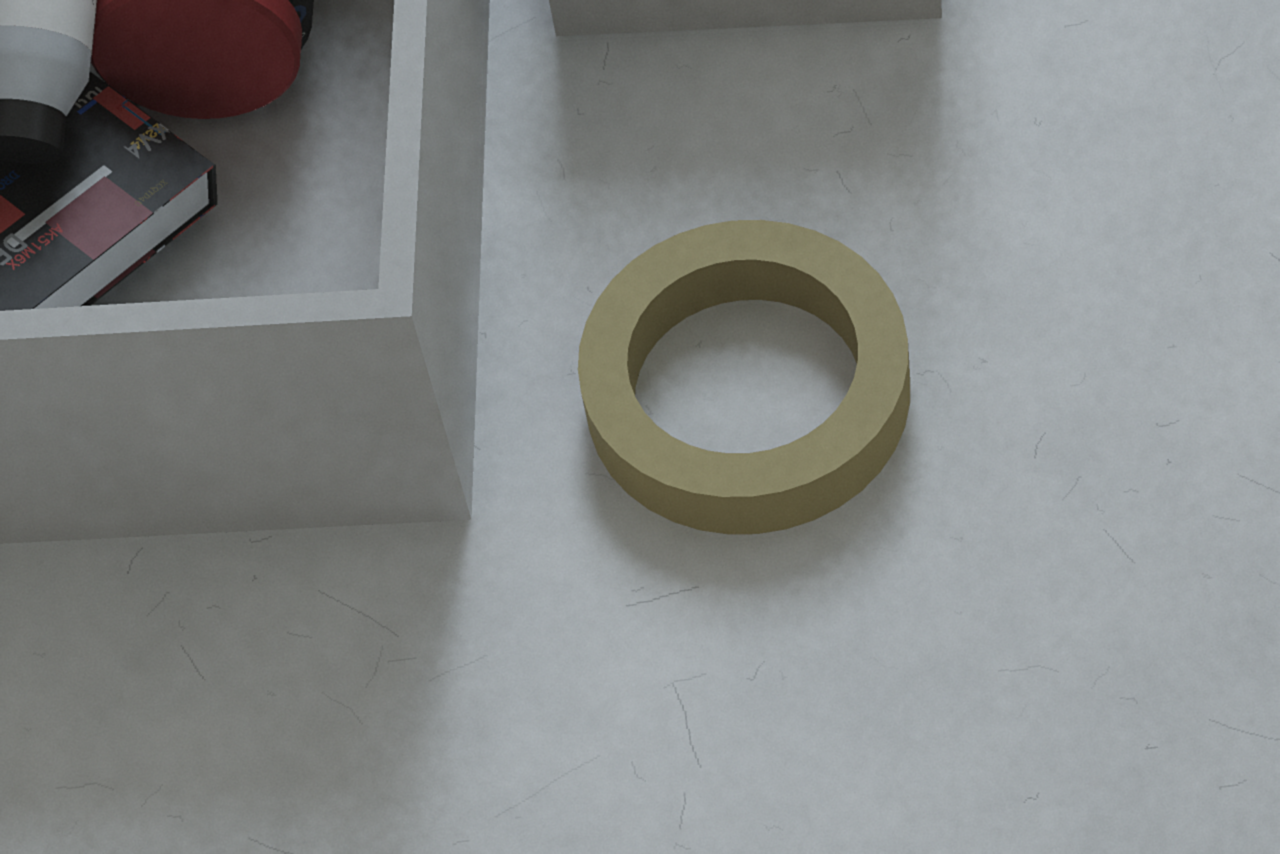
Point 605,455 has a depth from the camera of one hundred four centimetres.
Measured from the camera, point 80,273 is one hundred seven centimetres away.
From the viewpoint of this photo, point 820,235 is one hundred six centimetres away.
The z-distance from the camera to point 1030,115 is one hundred eleven centimetres.
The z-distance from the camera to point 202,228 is one hundred eleven centimetres.
